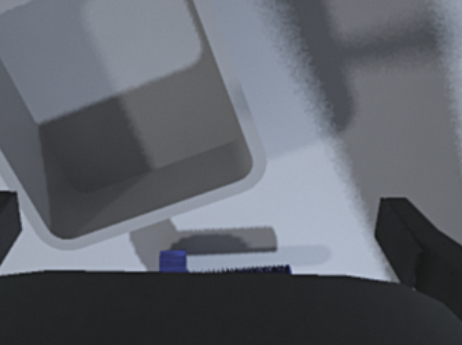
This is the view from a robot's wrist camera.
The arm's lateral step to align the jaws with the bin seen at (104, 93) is 5.1 centimetres to the left.
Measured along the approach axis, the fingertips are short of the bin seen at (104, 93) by 11.8 centimetres.
